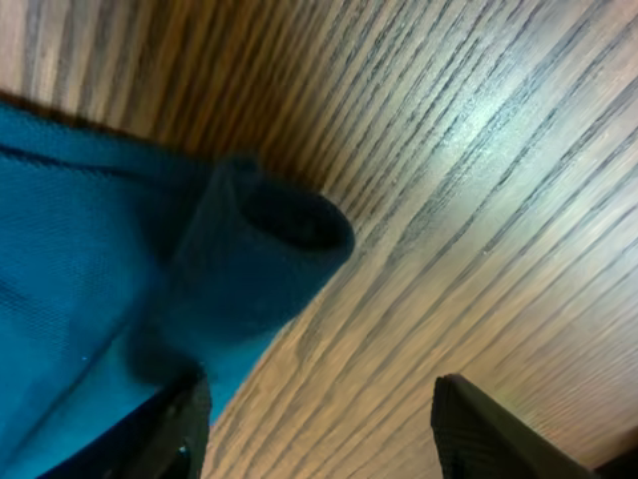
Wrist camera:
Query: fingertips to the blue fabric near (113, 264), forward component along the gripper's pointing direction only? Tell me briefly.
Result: Around 23 millimetres forward.
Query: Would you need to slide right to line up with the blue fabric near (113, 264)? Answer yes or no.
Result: no
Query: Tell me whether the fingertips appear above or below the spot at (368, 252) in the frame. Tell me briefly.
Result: In the frame, the fingertips are below the spot at (368, 252).
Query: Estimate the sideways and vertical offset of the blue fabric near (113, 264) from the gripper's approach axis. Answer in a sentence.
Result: Move the gripper 52 millimetres left and 20 millimetres up.
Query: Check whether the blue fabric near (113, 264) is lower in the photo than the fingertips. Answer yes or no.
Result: No.
